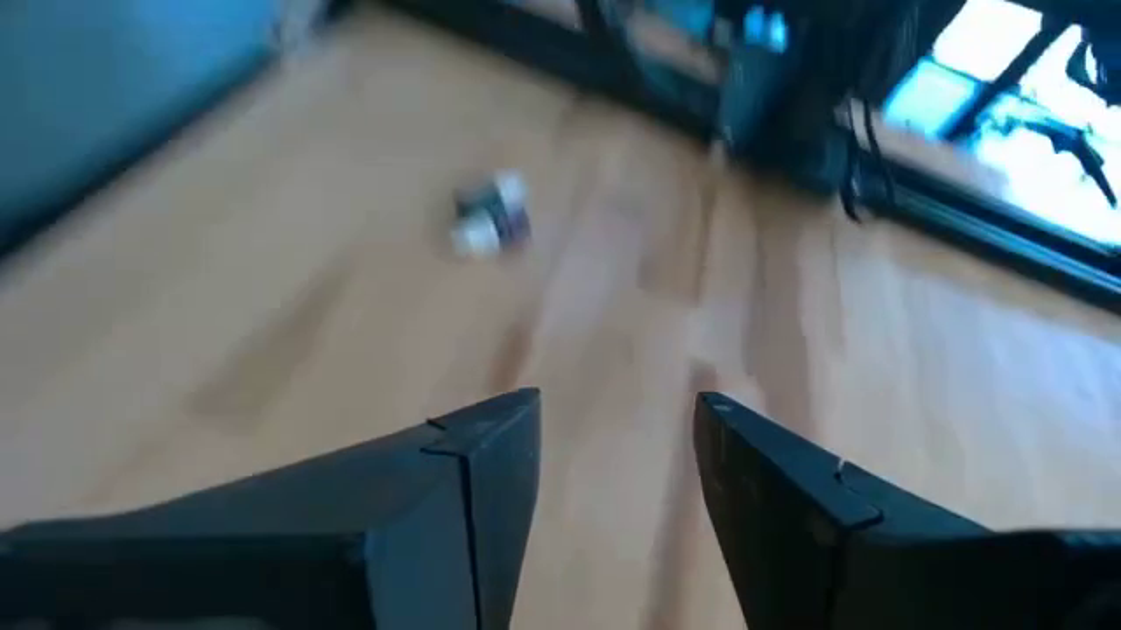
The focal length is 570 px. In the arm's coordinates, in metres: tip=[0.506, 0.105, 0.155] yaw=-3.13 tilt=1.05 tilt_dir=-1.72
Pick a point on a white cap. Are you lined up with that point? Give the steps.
White cap: pixel (477, 242)
Spot straight below the gripper: (498, 592)
Gap right in the image ~ -0.028 m
Gap up in the image ~ 0.183 m
Image right, in the arm's axes = (cos(yaw), sin(yaw)) = (cos(-3.13), sin(-3.13)) = (-1.000, -0.012)
Image up, in the arm's axes = (-sin(yaw), cos(yaw)) = (0.012, -1.000)
Move = gap right * image right + gap up * image up = -0.028 * (-1.000, -0.012) + 0.183 * (0.012, -1.000) = (0.030, -0.183) m
New position = tip + move = (0.506, 0.105) + (0.030, -0.183) = (0.536, -0.078) m
Distance to move = sqrt(0.030**2 + (-0.183)**2) = 0.185 m
Lined up (within 0.02 m)? 0.185 >= 0.02, so no
